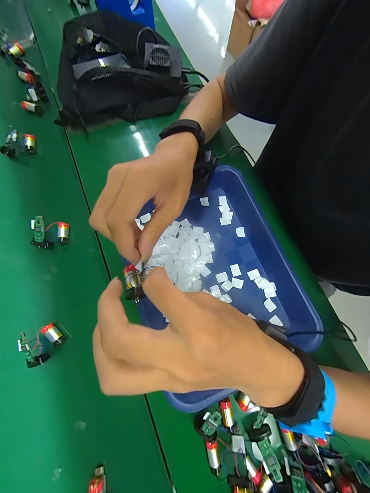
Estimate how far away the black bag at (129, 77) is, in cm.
35.5
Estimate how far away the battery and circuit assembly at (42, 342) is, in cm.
24.7
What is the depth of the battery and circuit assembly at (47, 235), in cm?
28.8
